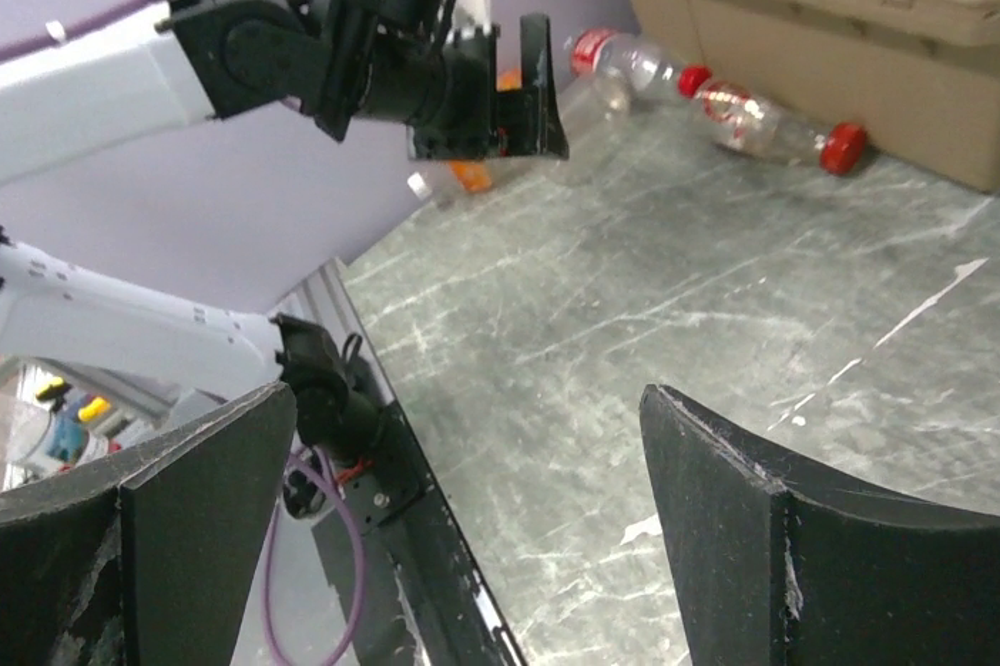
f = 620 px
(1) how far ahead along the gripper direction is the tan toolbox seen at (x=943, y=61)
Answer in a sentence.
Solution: The fingertips would draw even with the tan toolbox after a forward move of 11.9 inches.
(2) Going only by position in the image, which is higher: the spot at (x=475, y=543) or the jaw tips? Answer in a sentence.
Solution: In the image, the jaw tips appear higher than the spot at (x=475, y=543).
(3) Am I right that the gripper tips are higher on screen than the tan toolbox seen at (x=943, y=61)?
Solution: No.
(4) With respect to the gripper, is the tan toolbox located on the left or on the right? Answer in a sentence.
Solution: To reach the tan toolbox, the hand has to go right.
